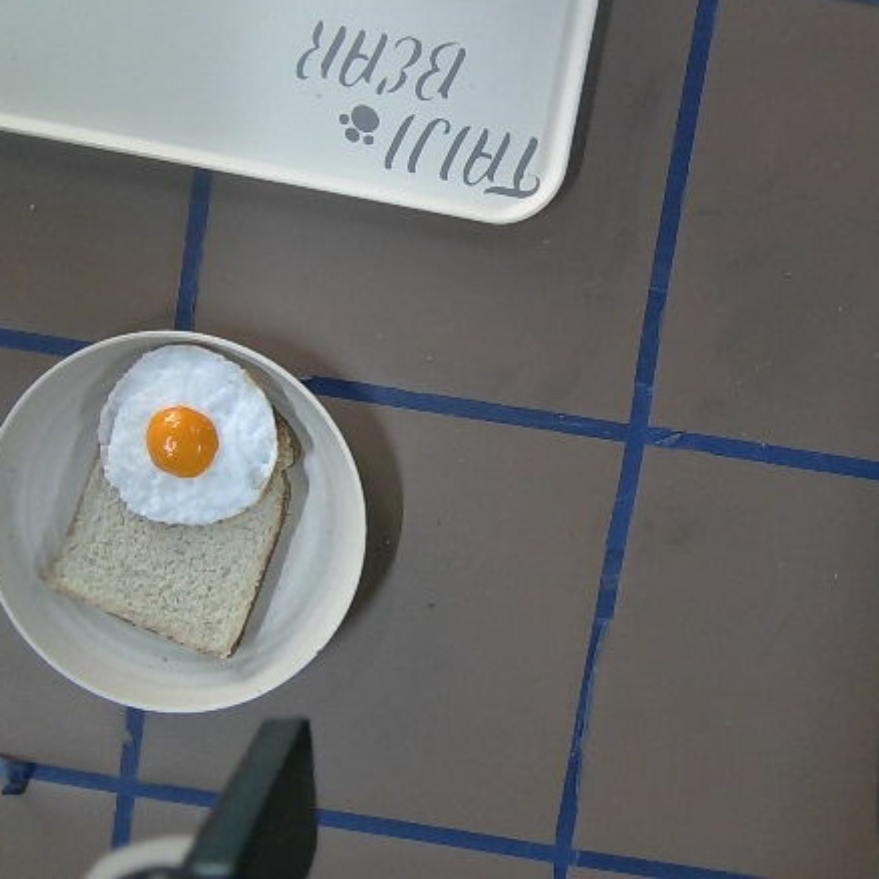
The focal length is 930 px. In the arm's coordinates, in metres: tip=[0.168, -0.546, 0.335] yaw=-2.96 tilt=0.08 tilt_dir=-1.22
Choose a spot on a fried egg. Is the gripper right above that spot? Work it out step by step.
Fried egg: pixel (185, 422)
Where the gripper would land: (556, 485)
Error right in the image ~ -0.184 m
Error up in the image ~ 0.040 m
Image right, in the arm's axes = (cos(yaw), sin(yaw)) = (cos(-2.96), sin(-2.96)) = (-0.984, -0.181)
Image up, in the arm's axes = (-sin(yaw), cos(yaw)) = (0.181, -0.984)
Move = error right * image right + error up * image up = -0.184 * (-0.984, -0.181) + 0.040 * (0.181, -0.984) = (0.188, -0.006) m
Target = tip + move = (0.168, -0.546) + (0.188, -0.006) = (0.356, -0.552) m
Length of the move = sqrt(0.188**2 + (-0.006)**2) = 0.188 m
Lined up (within 0.02 m)? 0.188 >= 0.02, so no
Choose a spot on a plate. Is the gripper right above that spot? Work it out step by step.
Plate: pixel (47, 442)
Where the gripper would land: (556, 485)
Error right in the image ~ -0.264 m
Error up in the image ~ 0.030 m
Image right, in the arm's axes = (cos(yaw), sin(yaw)) = (cos(-2.96), sin(-2.96)) = (-0.984, -0.181)
Image up, in the arm's axes = (-sin(yaw), cos(yaw)) = (0.181, -0.984)
Move = error right * image right + error up * image up = -0.264 * (-0.984, -0.181) + 0.030 * (0.181, -0.984) = (0.265, 0.018) m
Target = tip + move = (0.168, -0.546) + (0.265, 0.018) = (0.433, -0.528) m
Length of the move = sqrt(0.265**2 + 0.018**2) = 0.266 m
Lined up (within 0.02 m)? 0.266 >= 0.02, so no
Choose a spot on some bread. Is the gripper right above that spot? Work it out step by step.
Bread: pixel (185, 582)
Where the gripper would land: (556, 485)
Error right in the image ~ -0.194 m
Error up in the image ~ -0.045 m
Image right, in the arm's axes = (cos(yaw), sin(yaw)) = (cos(-2.96), sin(-2.96)) = (-0.984, -0.181)
Image up, in the arm's axes = (-sin(yaw), cos(yaw)) = (0.181, -0.984)
Move = error right * image right + error up * image up = -0.194 * (-0.984, -0.181) + (-0.045) * (0.181, -0.984) = (0.183, 0.079) m
Target = tip + move = (0.168, -0.546) + (0.183, 0.079) = (0.351, -0.467) m
Length of the move = sqrt(0.183**2 + 0.079**2) = 0.199 m
Lined up (within 0.02 m)? 0.199 >= 0.02, so no
